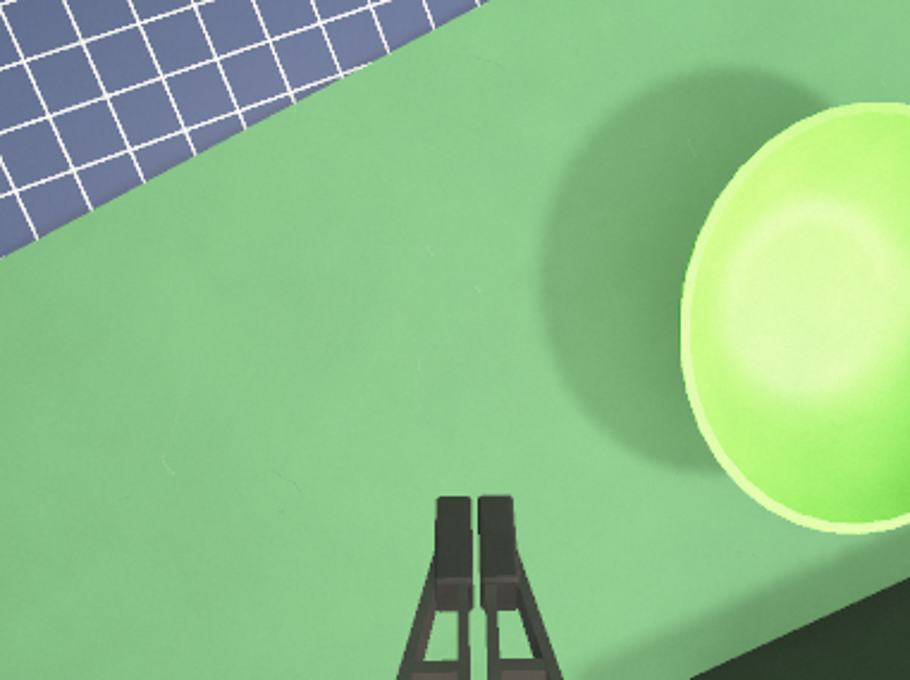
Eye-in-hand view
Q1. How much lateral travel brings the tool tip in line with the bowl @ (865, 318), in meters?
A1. right: 0.133

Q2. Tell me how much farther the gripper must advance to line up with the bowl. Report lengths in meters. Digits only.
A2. 0.123

